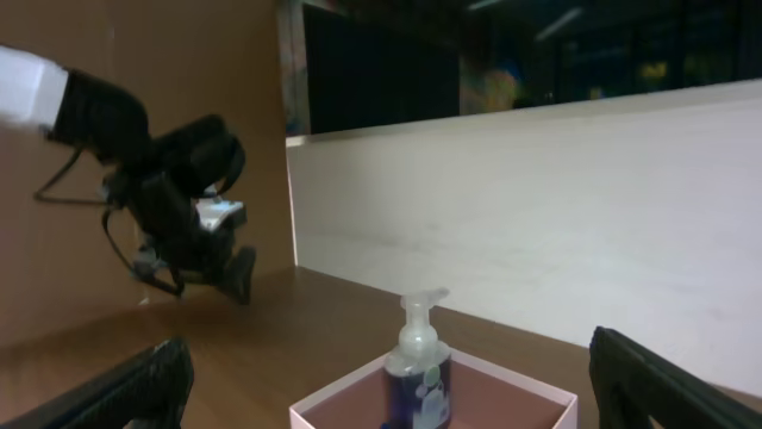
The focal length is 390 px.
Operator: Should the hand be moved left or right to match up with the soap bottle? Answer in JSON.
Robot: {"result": "right"}
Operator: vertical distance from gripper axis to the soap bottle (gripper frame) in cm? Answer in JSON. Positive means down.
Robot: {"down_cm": 24.4}
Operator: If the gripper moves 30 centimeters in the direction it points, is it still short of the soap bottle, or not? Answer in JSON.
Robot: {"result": false}
